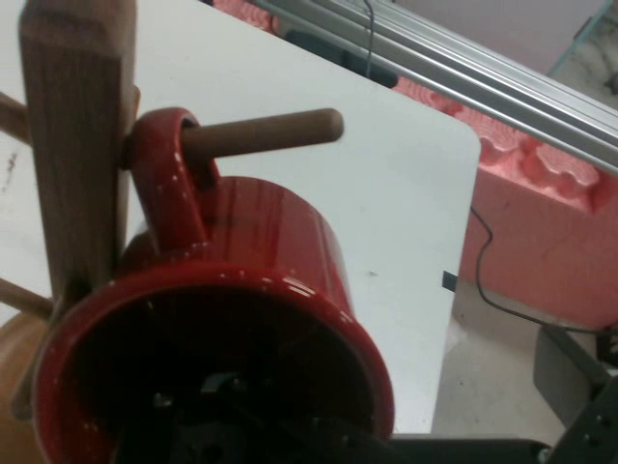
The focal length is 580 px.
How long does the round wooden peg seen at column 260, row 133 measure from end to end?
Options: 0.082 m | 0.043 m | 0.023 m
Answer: 0.043 m
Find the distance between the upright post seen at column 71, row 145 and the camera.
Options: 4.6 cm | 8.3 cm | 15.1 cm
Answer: 15.1 cm
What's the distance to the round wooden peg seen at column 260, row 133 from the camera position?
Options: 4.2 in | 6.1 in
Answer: 6.1 in
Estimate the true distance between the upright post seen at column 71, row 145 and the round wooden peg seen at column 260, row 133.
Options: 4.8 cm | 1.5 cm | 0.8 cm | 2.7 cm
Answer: 4.8 cm
